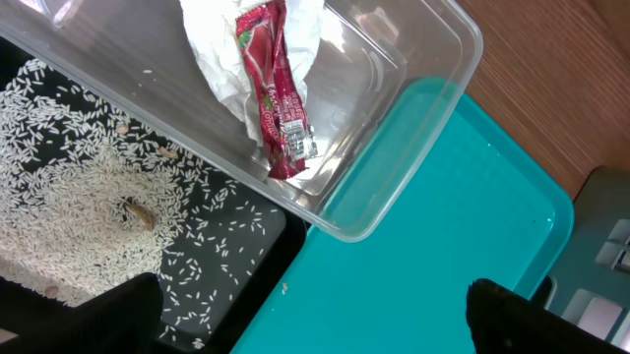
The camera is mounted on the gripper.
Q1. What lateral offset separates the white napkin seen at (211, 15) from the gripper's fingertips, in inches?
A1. 3.1 to the left

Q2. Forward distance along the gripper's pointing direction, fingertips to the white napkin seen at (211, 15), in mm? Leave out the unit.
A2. 196

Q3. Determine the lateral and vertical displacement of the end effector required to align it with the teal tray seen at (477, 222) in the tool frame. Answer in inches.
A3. 7.6 to the right, then 5.7 down

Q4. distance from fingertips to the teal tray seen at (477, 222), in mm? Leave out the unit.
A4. 346

